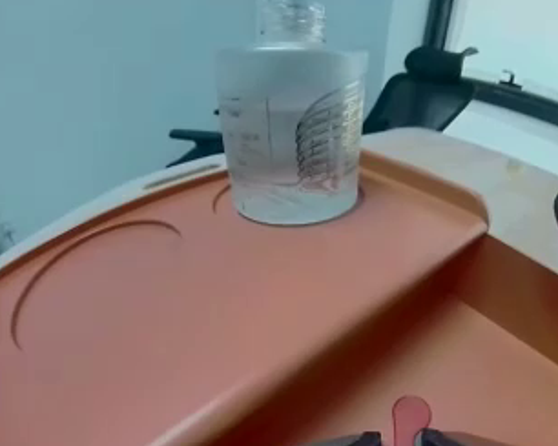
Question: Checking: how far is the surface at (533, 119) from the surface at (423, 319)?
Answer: Approx. 1324 mm.

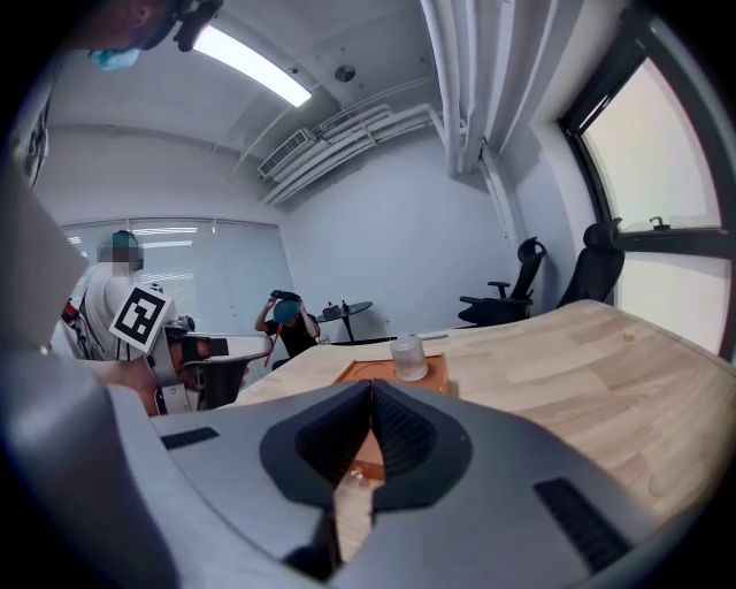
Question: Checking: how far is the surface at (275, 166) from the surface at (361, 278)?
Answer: Approx. 1921 mm.

